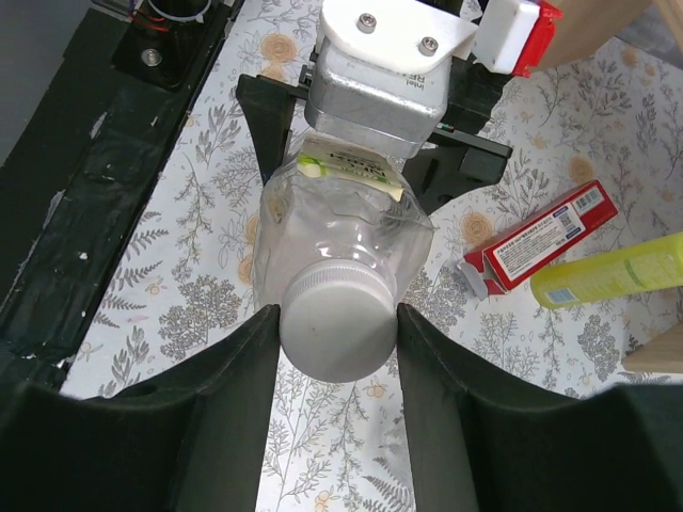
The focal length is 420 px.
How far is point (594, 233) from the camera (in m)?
0.518
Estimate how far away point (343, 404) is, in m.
0.399
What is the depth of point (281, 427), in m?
0.382
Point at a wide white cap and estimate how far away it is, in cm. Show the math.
Pixel: (337, 317)
Edges: (338, 259), (338, 382)
Size in pixels = 382 − 259 = 123 px
True size ≈ 4.2 cm
Distance from the camera = focal length × true size ÷ size in pixels = 420 × 4.2 ÷ 123 = 14.3 cm
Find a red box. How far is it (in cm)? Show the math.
Pixel: (513, 255)
Edges: (526, 220), (551, 260)
Size in pixels = √((551 − 526)² + (260 − 220)²) = 47 px
True size ≈ 5.1 cm
Distance from the camera = focal length × true size ÷ size in pixels = 420 × 5.1 ÷ 47 = 45.6 cm
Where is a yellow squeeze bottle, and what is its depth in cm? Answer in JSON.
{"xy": [651, 266], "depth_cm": 34.2}
